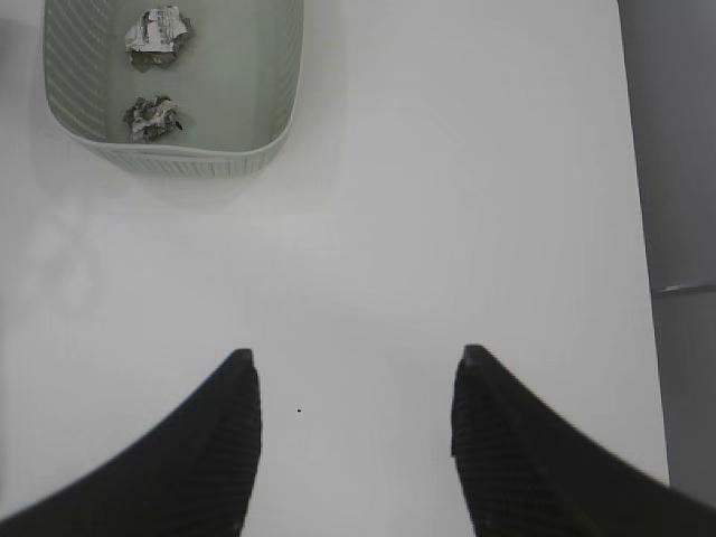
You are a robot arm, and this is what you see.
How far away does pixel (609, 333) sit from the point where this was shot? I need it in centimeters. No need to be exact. Roughly 46cm.
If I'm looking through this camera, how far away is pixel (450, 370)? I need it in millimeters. Roughly 434mm.
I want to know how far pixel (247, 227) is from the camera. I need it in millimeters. Roughly 426mm.
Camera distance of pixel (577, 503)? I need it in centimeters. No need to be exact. Roughly 6cm.
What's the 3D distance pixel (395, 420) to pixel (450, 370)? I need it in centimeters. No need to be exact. Roughly 6cm.
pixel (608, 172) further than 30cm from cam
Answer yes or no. Yes.
